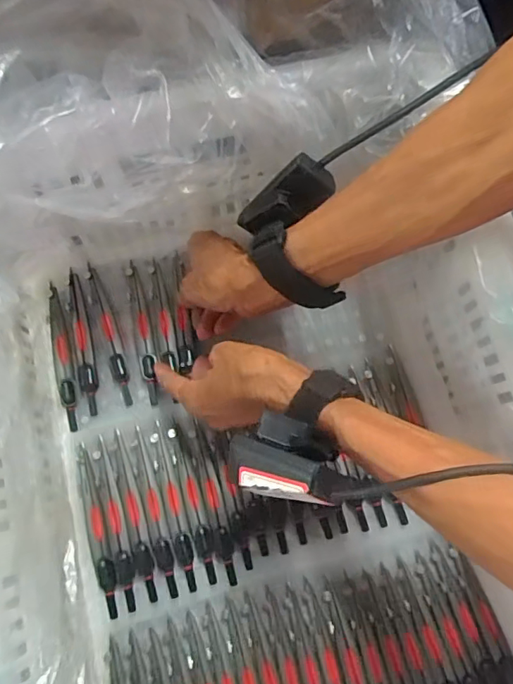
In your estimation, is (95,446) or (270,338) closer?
(95,446)

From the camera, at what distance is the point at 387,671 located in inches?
14.43

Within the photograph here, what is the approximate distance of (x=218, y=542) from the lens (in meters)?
0.389

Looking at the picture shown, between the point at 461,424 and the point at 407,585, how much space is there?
0.133m

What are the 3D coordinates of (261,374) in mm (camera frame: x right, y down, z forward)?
(3, 20, 310)

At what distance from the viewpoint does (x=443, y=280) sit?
34.8 cm

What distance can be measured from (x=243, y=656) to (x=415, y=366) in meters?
0.261

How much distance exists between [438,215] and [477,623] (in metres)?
0.317

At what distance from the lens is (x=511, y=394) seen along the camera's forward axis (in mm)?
302

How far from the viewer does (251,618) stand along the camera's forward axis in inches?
14.84

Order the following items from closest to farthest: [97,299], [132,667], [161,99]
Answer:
[161,99] → [132,667] → [97,299]

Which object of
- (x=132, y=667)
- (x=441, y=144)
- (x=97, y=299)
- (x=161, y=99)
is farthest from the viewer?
(x=97, y=299)

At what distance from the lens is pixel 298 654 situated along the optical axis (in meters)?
0.369

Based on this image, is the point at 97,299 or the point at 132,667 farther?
the point at 97,299

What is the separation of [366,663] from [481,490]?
228 mm

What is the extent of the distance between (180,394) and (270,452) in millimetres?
105

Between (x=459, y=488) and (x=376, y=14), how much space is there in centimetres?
27.6

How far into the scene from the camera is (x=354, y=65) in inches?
12.12

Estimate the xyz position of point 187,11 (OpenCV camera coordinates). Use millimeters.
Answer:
(-39, -187, 283)

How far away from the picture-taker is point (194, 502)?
397 mm

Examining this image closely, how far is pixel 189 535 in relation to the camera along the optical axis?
38.9cm

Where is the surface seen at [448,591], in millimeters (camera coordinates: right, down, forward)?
(150, 195, 384)
